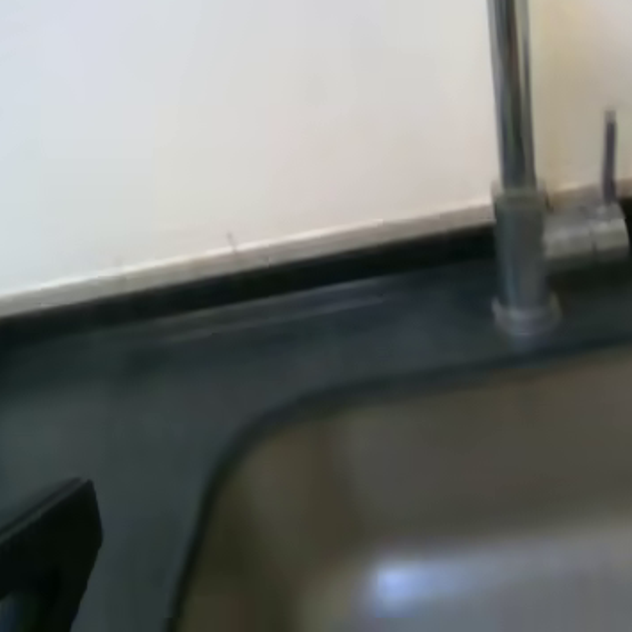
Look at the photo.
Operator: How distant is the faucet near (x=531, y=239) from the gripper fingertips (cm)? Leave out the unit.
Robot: 27.7
